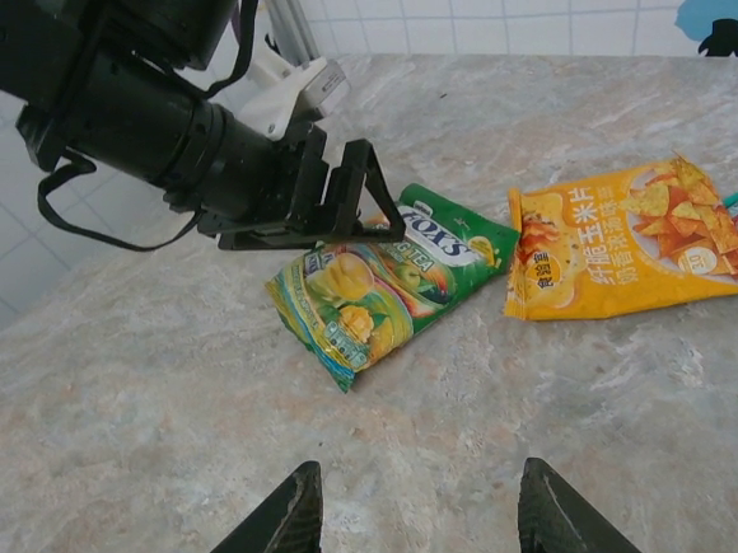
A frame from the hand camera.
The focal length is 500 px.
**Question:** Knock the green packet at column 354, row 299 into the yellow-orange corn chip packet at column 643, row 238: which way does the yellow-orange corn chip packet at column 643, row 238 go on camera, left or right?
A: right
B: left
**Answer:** A

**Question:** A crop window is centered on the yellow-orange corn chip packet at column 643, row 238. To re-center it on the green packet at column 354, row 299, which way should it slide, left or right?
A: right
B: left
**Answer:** B

